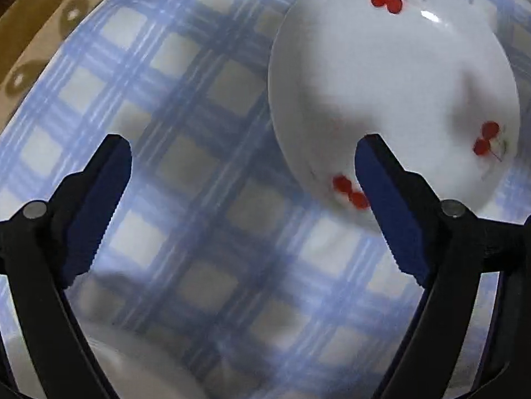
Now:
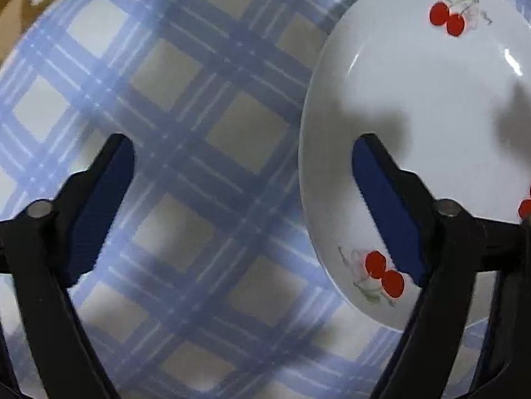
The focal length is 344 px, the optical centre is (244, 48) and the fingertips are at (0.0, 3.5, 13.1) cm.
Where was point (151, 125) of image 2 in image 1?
[167, 90]
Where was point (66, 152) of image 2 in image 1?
[103, 118]
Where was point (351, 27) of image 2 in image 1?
[304, 11]
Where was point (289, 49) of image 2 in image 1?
[262, 31]
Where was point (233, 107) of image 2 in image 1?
[225, 72]
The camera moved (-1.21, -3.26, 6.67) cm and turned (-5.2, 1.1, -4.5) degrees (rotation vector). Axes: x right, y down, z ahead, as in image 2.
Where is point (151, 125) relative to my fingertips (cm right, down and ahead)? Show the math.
Match in image 1: (167, 90)
Lens distortion: small
Without the rotation = (167, 90) rotated by (5.2, -1.1, 4.5) degrees = (159, 52)
Shift in y = 52 - 125 = -73 px
Pixels from centre = 52 - 48 = 4 px
Depth = (focal length × move down - pixels from centre × move ahead) / shift = (344 × (-3.26) - 4 × 6.67) / (-73) = (-1121.44 - 26.68) / (-73) = -1148.12 / (-73) = 15.7 cm
Right of the camera ≈ -4.5 cm
Down from the camera ≈ 3.7 cm
From the fingertips = (right, down, depth) - fingertips = (-4.5, 3.7, 15.7) - (0.0, 3.5, 13.1) = (-4.5, 0.2, 2.6) cm
Between the fingers? no
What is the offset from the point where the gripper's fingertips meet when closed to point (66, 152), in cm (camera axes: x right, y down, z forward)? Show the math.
Match in image 1: (103, 118)
Lens distortion: too large to triangulate
Depth ≈ 15.3 cm
Right of the camera ≈ -9.1 cm
Down from the camera ≈ 5.3 cm
From the fingertips = (right, down, depth) - fingertips = (-9.1, 5.3, 15.3) - (0.0, 3.5, 13.1) = (-9.1, 1.8, 2.2) cm
Between the fingers? no
